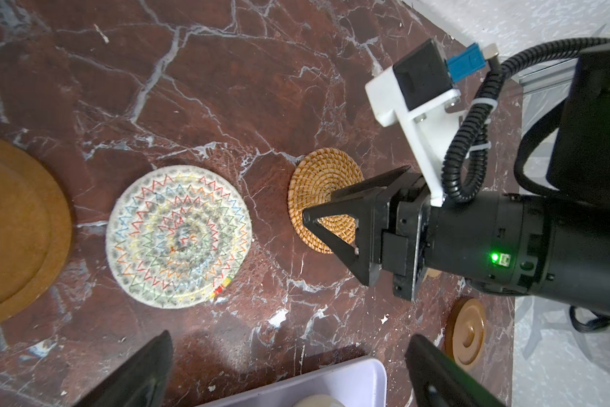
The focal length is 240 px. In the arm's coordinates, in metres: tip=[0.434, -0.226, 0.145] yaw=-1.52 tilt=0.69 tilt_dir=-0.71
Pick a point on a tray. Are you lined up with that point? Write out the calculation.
Tray: at (353, 380)
Going straight down, the gripper lands at: (211, 278)
Offset right in the image ≈ 0.163 m
Offset up in the image ≈ -0.133 m
Image right, in the arm's axes = (cos(yaw), sin(yaw)) = (cos(-1.52), sin(-1.52)) = (0.051, -0.999)
Image up, in the arm's axes = (-sin(yaw), cos(yaw)) = (0.999, 0.051)
Move = offset right × image right + offset up × image up = 0.163 × (0.051, -0.999) + (-0.133) × (0.999, 0.051) = (-0.125, -0.170) m
Target = tip + move = (0.434, -0.226) + (-0.125, -0.170) = (0.309, -0.396) m
Length of the move = √((-0.125)² + (-0.170)²) = 0.211 m
Lined up (within 0.02 m)? 0.211 ≥ 0.02, so no
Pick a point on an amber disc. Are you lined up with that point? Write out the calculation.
Amber disc: at (7, 216)
Going straight down, the gripper lands at: (211, 278)
Offset right in the image ≈ -0.119 m
Offset up in the image ≈ 0.050 m
Image right, in the arm's axes = (cos(yaw), sin(yaw)) = (cos(-1.52), sin(-1.52)) = (0.051, -0.999)
Image up, in the arm's axes = (-sin(yaw), cos(yaw)) = (0.999, 0.051)
Move = offset right × image right + offset up × image up = -0.119 × (0.051, -0.999) + 0.050 × (0.999, 0.051) = (0.044, 0.121) m
Target = tip + move = (0.434, -0.226) + (0.044, 0.121) = (0.478, -0.105) m
Length of the move = √(0.044² + 0.121²) = 0.129 m
Lined up (within 0.02 m)? 0.129 ≥ 0.02, so no
